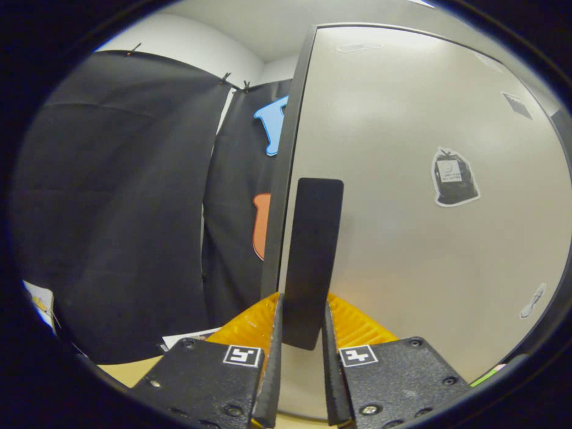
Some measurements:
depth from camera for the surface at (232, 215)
About 35.7 inches.

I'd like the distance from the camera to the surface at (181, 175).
About 33.8 inches.

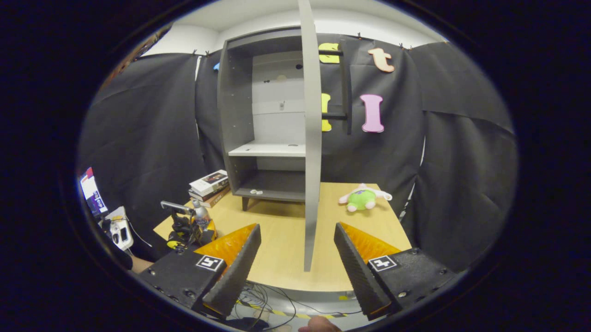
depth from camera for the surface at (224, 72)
About 15.7 inches.

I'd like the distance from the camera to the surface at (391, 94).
About 26.0 inches.

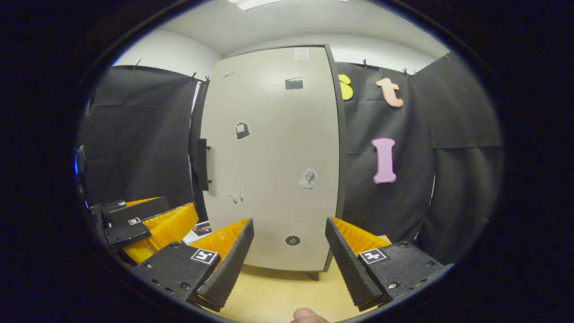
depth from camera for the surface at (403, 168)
About 24.5 inches.

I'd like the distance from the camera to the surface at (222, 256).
About 2.8 inches.

